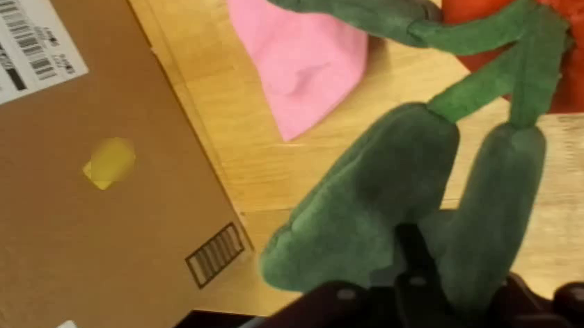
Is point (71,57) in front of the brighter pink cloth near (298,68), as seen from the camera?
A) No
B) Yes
A

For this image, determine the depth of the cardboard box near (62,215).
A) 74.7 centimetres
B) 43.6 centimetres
B

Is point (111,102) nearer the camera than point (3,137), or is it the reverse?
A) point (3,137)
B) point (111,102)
A

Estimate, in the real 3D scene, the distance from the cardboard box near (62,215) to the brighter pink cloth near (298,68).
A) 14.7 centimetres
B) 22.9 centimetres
B

